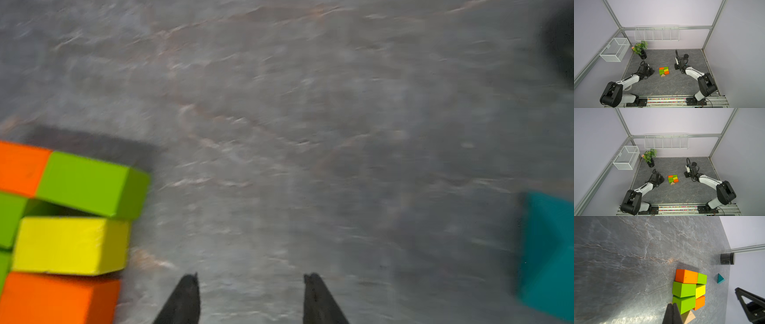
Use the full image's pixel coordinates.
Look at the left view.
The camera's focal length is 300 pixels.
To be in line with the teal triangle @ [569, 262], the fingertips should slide 15.2 centimetres right.
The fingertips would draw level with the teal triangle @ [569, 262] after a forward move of 3.7 centimetres.
